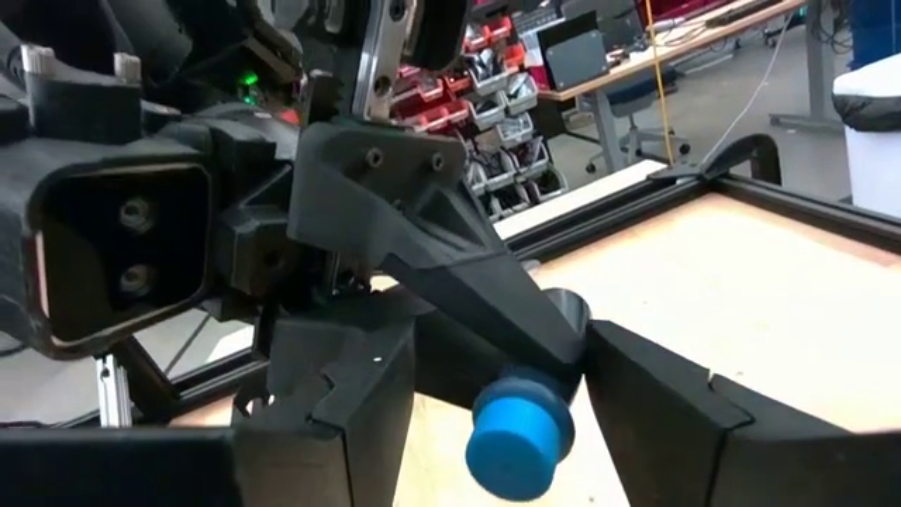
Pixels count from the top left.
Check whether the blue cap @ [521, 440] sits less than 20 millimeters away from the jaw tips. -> No.
